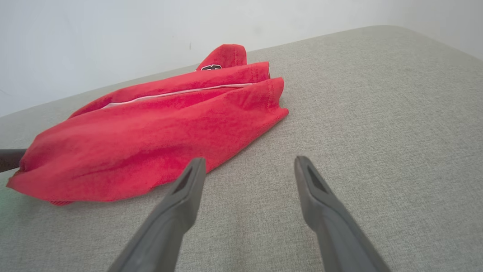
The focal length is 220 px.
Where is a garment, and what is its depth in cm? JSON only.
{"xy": [149, 126], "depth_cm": 19.7}
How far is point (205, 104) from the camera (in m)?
0.204
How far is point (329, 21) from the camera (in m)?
0.563
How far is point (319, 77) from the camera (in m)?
0.289
